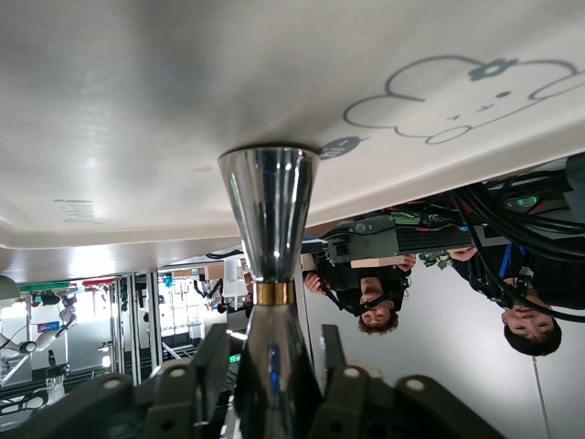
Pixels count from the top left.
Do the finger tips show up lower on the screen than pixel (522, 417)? No
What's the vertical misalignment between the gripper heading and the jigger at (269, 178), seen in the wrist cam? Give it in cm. Up: 8.1 centimetres
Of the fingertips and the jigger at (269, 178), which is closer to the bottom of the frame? The fingertips
